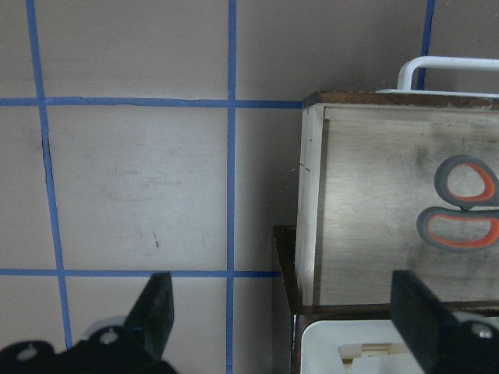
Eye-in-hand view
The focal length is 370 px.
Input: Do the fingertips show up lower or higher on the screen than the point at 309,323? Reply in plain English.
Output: The fingertips are higher in the frame.
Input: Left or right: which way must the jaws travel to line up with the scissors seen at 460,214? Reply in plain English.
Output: The scissors seen at 460,214 lies to the gripper's right.
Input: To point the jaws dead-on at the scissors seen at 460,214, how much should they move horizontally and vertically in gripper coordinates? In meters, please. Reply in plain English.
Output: The sideways and vertical offset from the gripper's axis to the scissors seen at 460,214 is 0.193 m right and 0.035 m down.
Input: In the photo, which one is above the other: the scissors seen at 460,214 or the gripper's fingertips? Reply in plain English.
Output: In the photo, the scissors seen at 460,214 is above the gripper's fingertips.
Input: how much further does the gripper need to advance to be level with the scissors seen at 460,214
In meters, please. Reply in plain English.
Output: To be level with the scissors seen at 460,214, the gripper must still advance 0.214 m.
